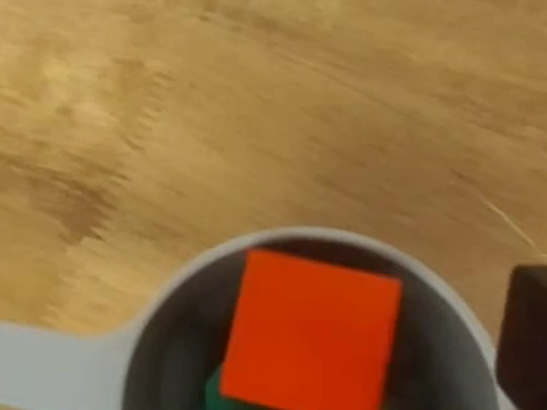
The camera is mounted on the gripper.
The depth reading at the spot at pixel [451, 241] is 29.1cm.
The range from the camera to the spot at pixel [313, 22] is 29.6cm.
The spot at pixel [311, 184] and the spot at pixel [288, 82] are 3.1cm apart.
